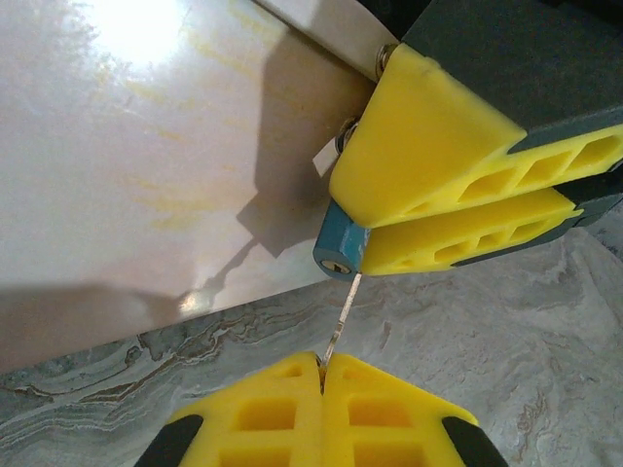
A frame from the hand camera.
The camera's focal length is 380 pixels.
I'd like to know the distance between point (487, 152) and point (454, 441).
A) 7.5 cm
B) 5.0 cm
B

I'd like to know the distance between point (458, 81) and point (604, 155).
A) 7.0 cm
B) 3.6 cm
B

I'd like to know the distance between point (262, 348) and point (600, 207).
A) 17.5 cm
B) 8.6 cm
A

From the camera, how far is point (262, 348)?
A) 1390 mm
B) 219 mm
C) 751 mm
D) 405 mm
B

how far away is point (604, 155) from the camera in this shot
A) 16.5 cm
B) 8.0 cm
B

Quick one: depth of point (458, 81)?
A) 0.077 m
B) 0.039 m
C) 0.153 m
A

